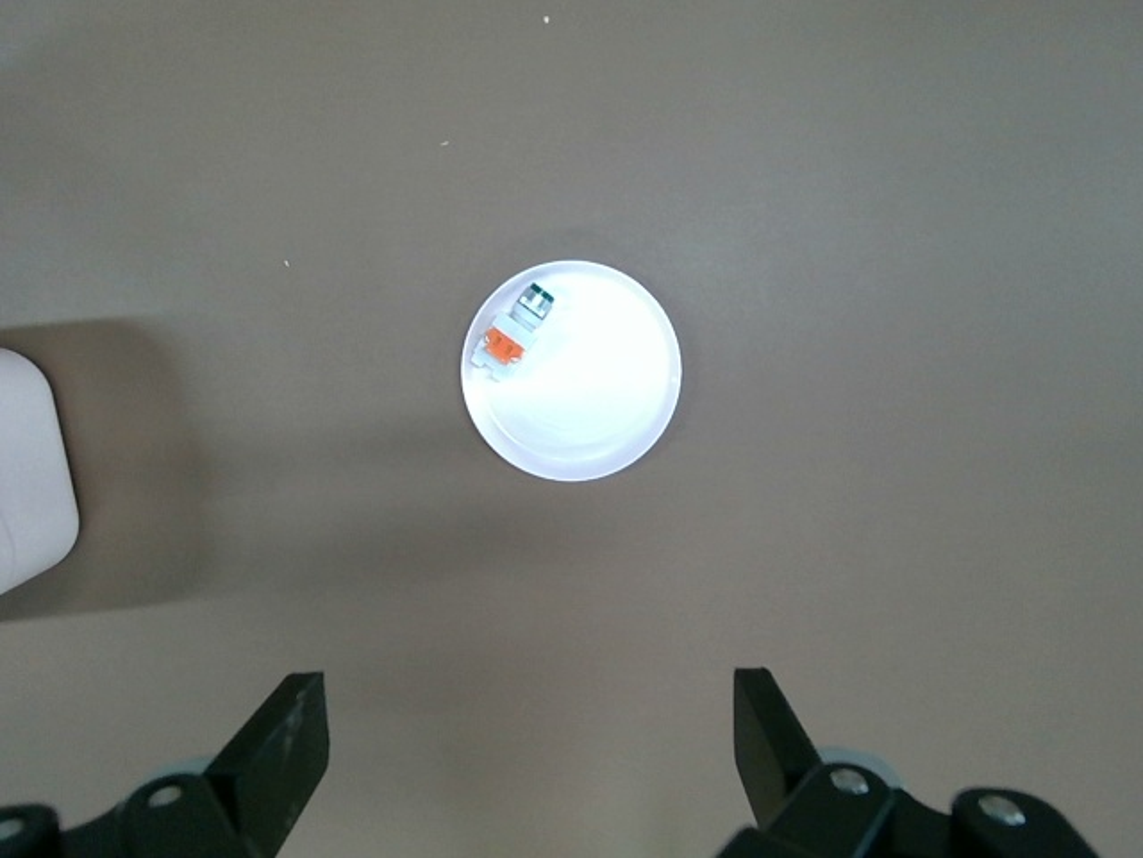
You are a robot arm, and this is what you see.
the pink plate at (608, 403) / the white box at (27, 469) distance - 18 inches.
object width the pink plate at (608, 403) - 7 inches.
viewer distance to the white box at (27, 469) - 21 inches.
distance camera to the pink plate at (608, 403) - 24 inches.
